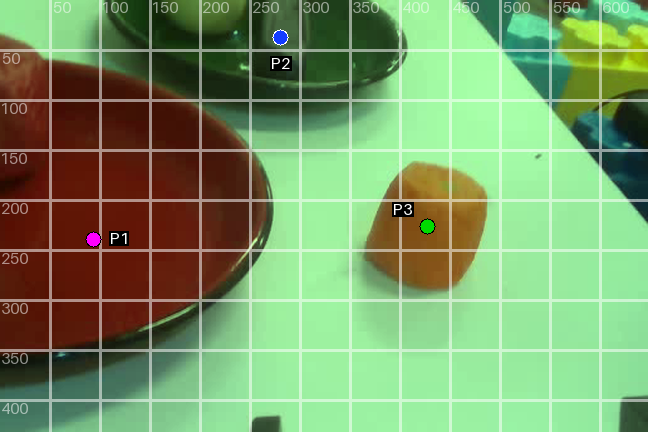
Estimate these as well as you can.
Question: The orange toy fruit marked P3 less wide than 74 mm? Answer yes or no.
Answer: Yes

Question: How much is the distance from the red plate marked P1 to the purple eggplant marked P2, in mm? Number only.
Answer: 226

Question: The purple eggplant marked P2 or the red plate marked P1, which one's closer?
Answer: red plate

